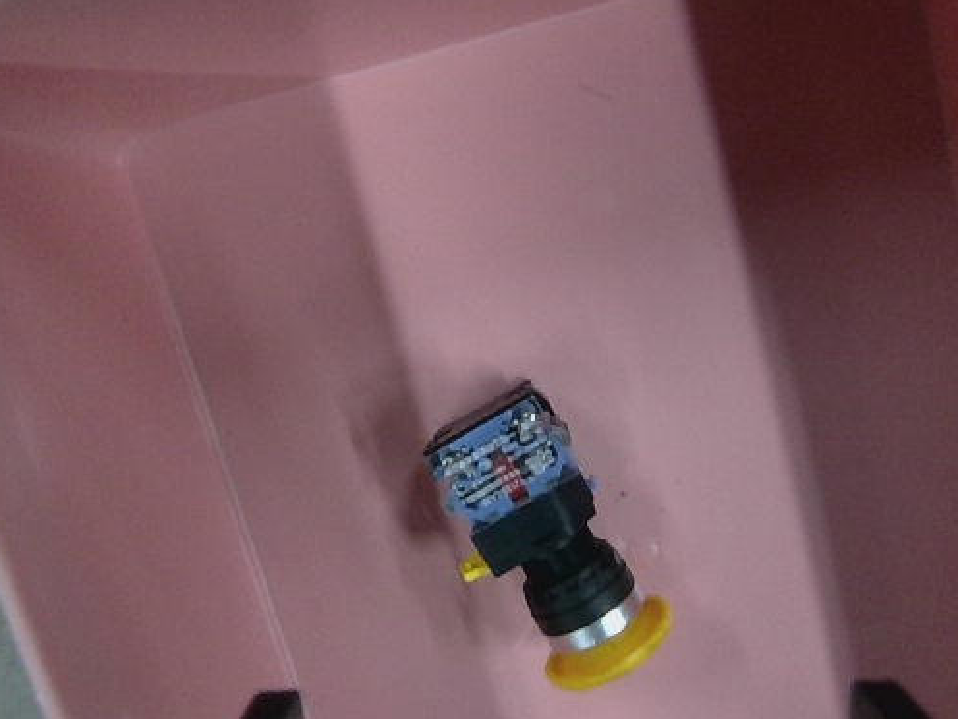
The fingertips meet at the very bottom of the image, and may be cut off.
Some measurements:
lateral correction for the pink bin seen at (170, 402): left
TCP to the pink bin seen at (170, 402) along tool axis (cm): 8.1
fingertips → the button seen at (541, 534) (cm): 7.1
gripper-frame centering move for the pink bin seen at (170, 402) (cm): 10.1 left; 4.4 up
